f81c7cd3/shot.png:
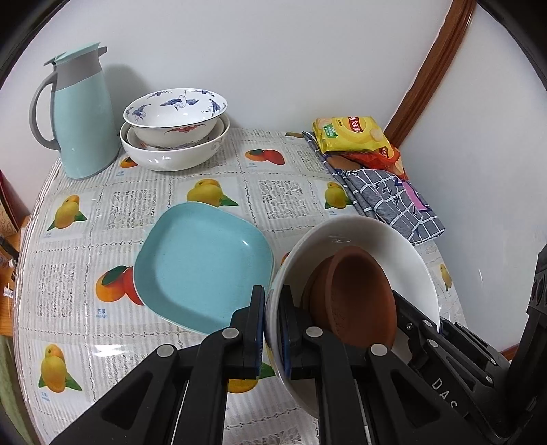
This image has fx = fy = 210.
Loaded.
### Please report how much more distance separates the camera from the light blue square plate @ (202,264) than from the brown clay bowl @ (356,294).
Roughly 4.2in.

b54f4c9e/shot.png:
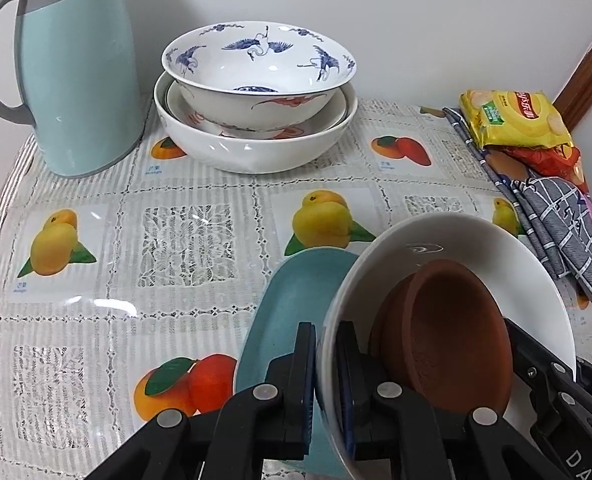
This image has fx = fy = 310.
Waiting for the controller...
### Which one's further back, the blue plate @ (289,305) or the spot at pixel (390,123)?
My answer is the spot at pixel (390,123).

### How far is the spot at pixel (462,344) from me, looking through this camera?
About 4.7in from the camera.

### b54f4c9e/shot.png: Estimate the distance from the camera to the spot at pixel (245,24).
Somewhere near 11.2in.

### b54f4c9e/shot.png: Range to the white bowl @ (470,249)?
Roughly 4.9in.

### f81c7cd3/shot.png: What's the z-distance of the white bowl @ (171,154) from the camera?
The camera is 9.9in from the white bowl @ (171,154).

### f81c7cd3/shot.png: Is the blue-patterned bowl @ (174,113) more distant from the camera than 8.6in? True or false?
True.

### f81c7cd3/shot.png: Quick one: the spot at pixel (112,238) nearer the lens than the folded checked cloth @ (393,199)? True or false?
True.

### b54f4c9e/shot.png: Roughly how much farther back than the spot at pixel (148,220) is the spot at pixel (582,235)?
The spot at pixel (582,235) sits 2.8in further back.

